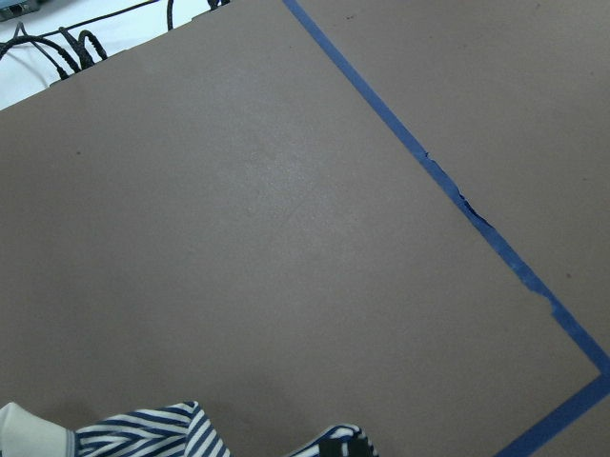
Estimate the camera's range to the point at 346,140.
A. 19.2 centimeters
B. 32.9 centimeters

B

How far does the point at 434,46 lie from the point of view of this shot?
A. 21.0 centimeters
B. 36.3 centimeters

B

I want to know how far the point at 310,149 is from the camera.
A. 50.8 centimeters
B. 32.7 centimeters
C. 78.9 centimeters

B

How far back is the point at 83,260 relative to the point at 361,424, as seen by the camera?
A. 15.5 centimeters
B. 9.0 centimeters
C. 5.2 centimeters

C

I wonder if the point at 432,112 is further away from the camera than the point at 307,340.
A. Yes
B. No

A

